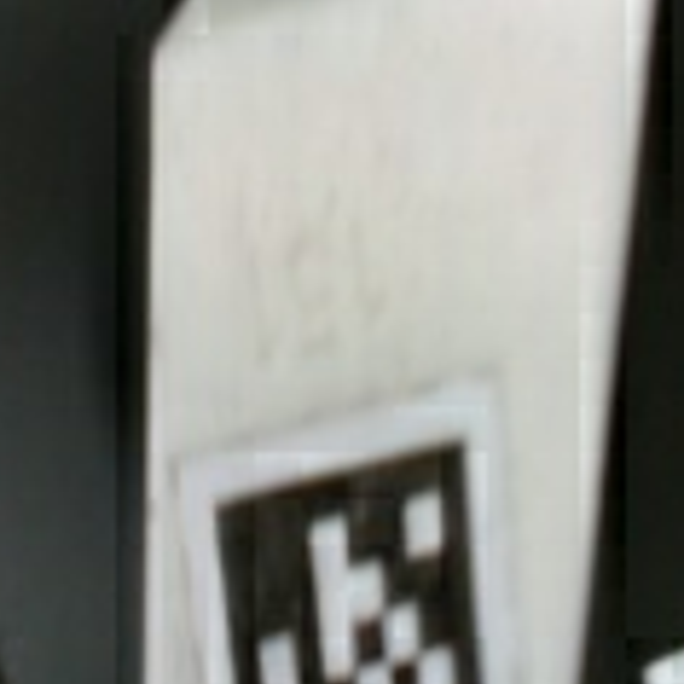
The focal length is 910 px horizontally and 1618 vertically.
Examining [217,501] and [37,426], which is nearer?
[217,501]

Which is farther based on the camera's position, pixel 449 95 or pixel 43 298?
pixel 43 298

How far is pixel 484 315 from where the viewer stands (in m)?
0.072

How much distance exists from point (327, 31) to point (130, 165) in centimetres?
4.4

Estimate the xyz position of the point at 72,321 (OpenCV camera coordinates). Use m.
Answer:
(-0.032, -0.001, 0.108)

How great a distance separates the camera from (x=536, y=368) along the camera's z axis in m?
0.073

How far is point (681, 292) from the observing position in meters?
0.108

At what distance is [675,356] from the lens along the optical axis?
109 millimetres

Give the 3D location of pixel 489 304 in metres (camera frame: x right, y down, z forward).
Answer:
(0.012, -0.002, 0.072)

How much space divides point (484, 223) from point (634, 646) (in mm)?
59

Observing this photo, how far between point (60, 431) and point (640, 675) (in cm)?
7.4

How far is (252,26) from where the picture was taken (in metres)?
0.068

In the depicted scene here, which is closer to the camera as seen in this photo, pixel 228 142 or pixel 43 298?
pixel 228 142

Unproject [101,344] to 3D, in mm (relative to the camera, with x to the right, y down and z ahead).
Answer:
(-29, 0, 109)

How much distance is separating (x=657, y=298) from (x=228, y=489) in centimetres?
5.7

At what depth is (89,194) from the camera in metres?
0.105

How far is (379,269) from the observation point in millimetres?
71

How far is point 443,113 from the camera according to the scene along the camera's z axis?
0.069 m

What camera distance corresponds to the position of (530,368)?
73 mm

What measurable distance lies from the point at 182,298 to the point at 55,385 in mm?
44
